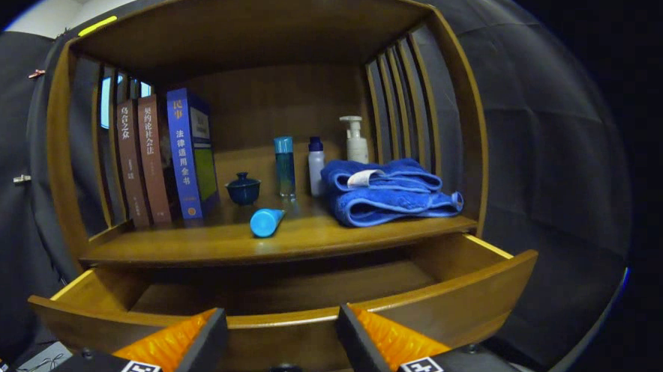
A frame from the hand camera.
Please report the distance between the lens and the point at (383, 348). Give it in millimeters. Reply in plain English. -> The point at (383, 348) is at a depth of 84 millimeters.
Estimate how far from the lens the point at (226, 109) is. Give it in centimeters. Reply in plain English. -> From where the picture was taken, the point at (226, 109) is about 52.8 centimeters away.
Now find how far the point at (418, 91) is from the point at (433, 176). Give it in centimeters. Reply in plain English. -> Straight-line distance, the point at (433, 176) to the point at (418, 91): 19.2 centimeters.
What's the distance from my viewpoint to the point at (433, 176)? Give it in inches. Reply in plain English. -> The point at (433, 176) appears at a camera distance of 13.5 inches.
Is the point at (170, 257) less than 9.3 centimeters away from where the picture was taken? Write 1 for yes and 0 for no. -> 0
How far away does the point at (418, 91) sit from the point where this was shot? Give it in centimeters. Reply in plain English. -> The point at (418, 91) lies at roughly 40.5 centimeters from the camera.
